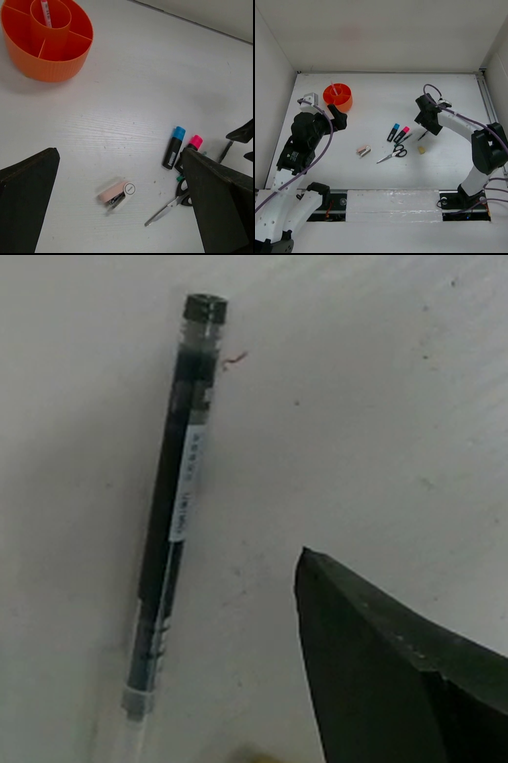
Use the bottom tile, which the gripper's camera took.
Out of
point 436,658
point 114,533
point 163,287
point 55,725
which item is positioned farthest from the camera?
point 55,725

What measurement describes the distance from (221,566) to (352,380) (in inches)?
2.23

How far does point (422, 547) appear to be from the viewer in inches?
7.86

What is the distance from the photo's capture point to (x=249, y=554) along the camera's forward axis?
199mm

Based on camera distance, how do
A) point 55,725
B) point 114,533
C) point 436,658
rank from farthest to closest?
point 55,725 → point 114,533 → point 436,658

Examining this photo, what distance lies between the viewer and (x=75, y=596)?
201 millimetres

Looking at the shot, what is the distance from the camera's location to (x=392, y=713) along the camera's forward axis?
0.097 m

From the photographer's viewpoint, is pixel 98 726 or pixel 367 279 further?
pixel 98 726

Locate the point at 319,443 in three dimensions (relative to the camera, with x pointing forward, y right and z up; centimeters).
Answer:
(18.8, 1.5, 1.6)

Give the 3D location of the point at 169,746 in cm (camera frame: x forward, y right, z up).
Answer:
(22.2, -2.5, -6.8)

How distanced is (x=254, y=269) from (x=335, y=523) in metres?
0.065

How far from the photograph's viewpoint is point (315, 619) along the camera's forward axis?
136mm

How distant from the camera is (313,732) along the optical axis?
0.726ft

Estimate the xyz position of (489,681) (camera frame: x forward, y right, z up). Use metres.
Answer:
(0.089, 0.025, -0.019)

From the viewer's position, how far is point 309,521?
0.196m

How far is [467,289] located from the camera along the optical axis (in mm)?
175

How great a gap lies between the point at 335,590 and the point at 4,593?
4.34 inches

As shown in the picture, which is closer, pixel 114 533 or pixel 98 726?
pixel 114 533

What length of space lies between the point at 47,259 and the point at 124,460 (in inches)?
2.00

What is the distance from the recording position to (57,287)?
0.170 meters

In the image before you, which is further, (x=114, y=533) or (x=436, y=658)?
(x=114, y=533)

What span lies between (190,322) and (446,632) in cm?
9.6

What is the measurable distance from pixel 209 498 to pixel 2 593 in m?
0.062
